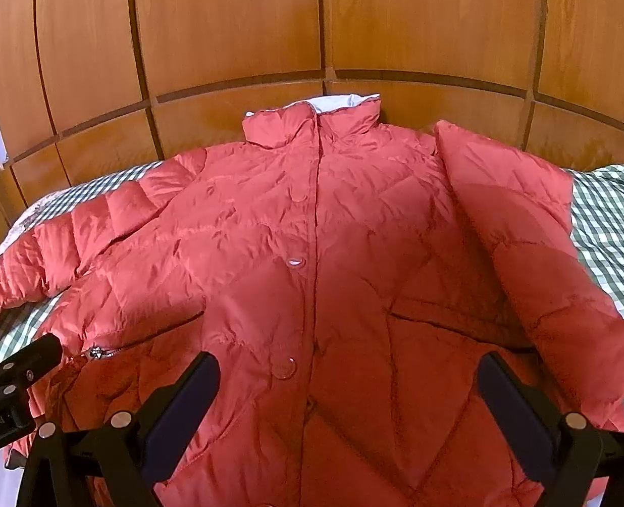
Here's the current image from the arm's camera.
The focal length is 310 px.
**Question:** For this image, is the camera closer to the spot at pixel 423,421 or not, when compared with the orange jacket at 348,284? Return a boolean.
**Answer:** true

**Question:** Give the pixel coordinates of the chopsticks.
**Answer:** I don't see any chopsticks in this image.

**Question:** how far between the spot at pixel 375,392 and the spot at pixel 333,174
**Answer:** Around 27.3 cm.

